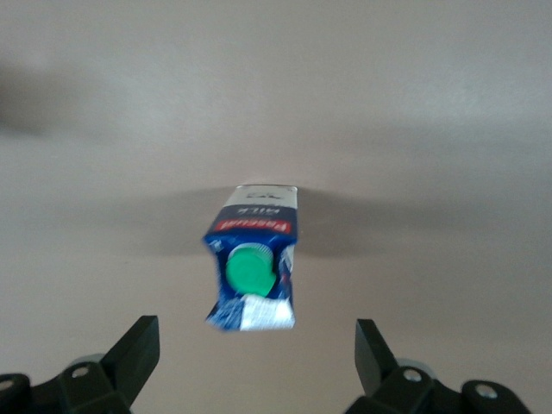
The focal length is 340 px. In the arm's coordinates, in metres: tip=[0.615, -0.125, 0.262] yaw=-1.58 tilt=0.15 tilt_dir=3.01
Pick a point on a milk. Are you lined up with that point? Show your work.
Milk: at (252, 268)
Going straight down, the gripper lands at: (265, 281)
Gap right in the picture ~ -0.008 m
Gap up in the picture ~ 0.009 m
Picture right, in the arm's axes = (cos(yaw), sin(yaw)) = (cos(-1.58), sin(-1.58)) = (-0.009, -1.000)
Picture up, in the arm's axes = (-sin(yaw), cos(yaw)) = (1.000, -0.009)
Move = gap right * picture right + gap up * picture up = -0.008 * (-0.009, -1.000) + 0.009 * (1.000, -0.009) = (0.009, 0.008) m
Goal = tip + move = (0.615, -0.125) + (0.009, 0.008) = (0.624, -0.117) m
Length of the move = sqrt(0.009**2 + 0.008**2) = 0.012 m
Lined up (within 0.02 m)? 0.012 < 0.02, so yes
